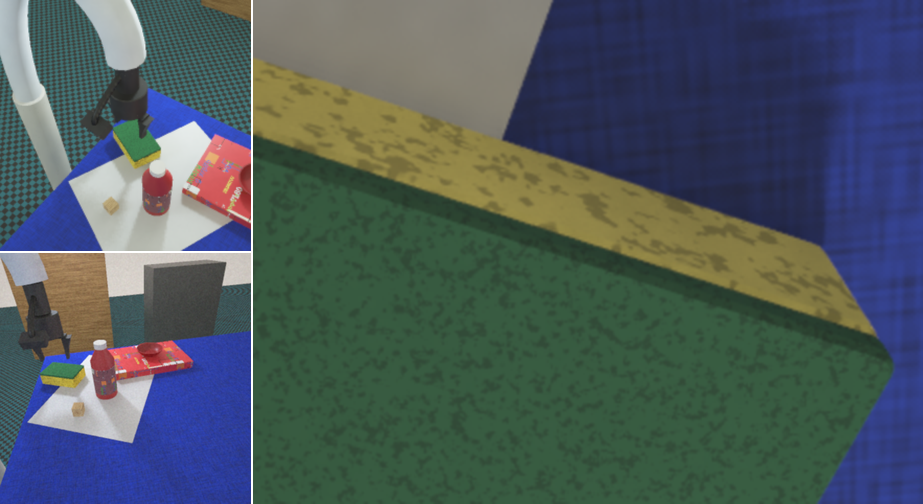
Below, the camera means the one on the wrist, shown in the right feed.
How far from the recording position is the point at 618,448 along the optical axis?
153mm

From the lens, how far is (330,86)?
15.9cm

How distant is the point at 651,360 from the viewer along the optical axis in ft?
0.48

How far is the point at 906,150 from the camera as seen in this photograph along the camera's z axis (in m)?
0.17

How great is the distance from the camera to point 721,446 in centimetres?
15.3

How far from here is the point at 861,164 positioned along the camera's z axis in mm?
175

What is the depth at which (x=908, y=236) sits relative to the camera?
182 millimetres
